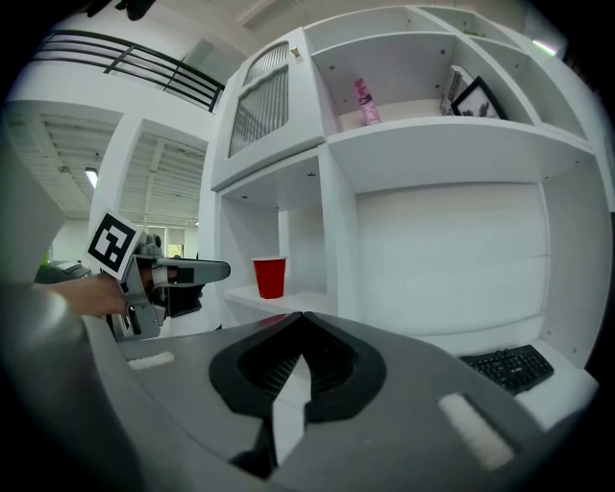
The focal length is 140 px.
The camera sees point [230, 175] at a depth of 27.2 cm.
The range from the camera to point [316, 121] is 18.1 cm.
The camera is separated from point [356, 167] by 25.5 cm.
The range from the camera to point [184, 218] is 374.0 cm.
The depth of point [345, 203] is 25.2 cm.
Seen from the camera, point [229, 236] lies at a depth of 32.7 cm.
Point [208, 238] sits 102.3 cm from the camera.
